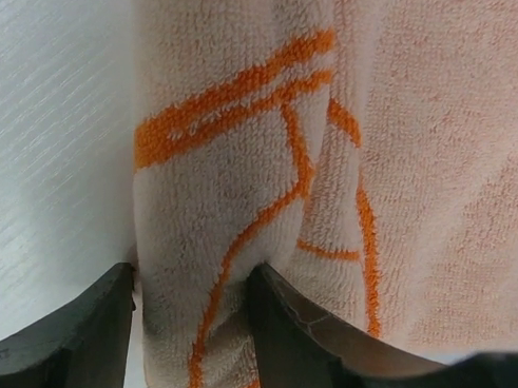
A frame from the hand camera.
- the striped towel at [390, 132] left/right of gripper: right
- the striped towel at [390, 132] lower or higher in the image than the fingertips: higher
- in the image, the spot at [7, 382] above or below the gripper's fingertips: below
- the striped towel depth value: 15 cm
